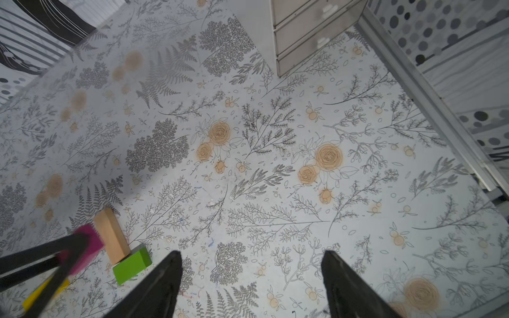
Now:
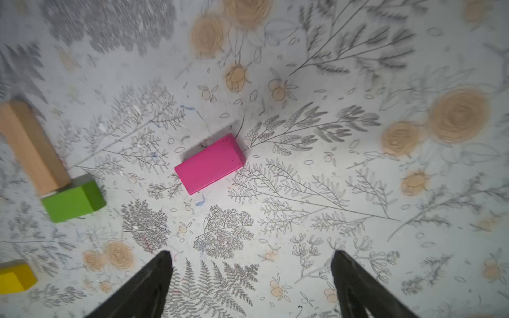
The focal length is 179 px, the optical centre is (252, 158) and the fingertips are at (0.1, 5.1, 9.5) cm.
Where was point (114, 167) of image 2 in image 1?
[157, 234]
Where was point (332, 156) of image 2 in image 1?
[277, 193]
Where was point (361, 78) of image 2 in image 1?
[277, 151]
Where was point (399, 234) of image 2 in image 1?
[332, 230]
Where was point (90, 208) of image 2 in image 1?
[143, 265]
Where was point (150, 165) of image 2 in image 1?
[179, 226]
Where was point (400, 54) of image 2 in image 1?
[291, 138]
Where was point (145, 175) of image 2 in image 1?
[176, 234]
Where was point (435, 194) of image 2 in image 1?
[339, 199]
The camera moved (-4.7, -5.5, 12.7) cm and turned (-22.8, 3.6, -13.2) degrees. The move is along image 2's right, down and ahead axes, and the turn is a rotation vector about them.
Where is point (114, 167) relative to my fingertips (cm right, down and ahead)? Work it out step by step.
Match in image 1: (157, 234)
Lens distortion: small, but non-square pixels can throw off triangulation
Depth ≈ 19.0 cm
Right of the camera = (x − centre x) × depth ÷ focal length = (114 − 252) × 19.0 ÷ 179 = -14.6 cm
Down from the camera = (y − centre y) × depth ÷ focal length = (167 − 158) × 19.0 ÷ 179 = 1.0 cm
From the fingertips = (right, down, depth) − fingertips = (-14.6, 1.0, 19.0) − (0.1, 5.1, 9.5) = (-14.7, -4.1, 9.5) cm
Between the fingers? no
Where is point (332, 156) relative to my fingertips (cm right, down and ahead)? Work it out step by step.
Match in image 1: (277, 193)
Lens distortion: small
With the camera's turn undone = (277, 193) rotated by (22.8, -3.6, 13.2) degrees = (265, 125)
Disparity in x = 265 − 332 = -67 px
Pixels from centre = 265 − 252 = 13 px
Depth = (focal length × move right − pixels from centre × move ahead) ÷ disparity = (179 × (-4.7) − 13 × 12.7) ÷ (-67) = (-841.3 − 165.1) ÷ (-67) = -1006.4 ÷ (-67) = 15.0 cm
Right of the camera = (x − centre x) × depth ÷ focal length = (332 − 252) × 15.0 ÷ 179 = 6.7 cm
Down from the camera = (y − centre y) × depth ÷ focal length = (156 − 158) × 15.0 ÷ 179 = -0.2 cm
From the fingertips = (right, down, depth) − fingertips = (6.7, -0.2, 15.0) − (0.1, 5.1, 9.5) = (6.6, -5.3, 5.5) cm
Between the fingers? no
